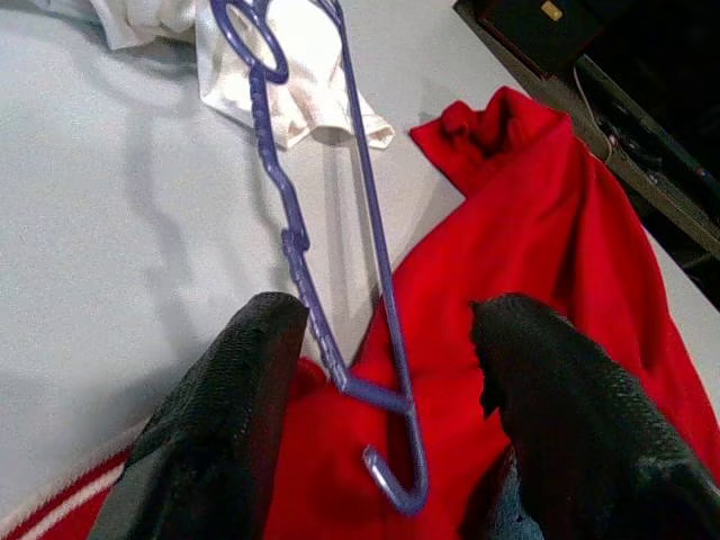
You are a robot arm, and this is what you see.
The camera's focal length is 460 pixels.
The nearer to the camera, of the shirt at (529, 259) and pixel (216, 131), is pixel (216, 131).
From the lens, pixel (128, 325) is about 0.146 m away.
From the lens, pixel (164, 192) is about 0.182 m away.
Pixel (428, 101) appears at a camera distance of 0.397 m.
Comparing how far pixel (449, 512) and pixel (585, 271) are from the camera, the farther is pixel (585, 271).
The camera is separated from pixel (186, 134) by 0.206 m.
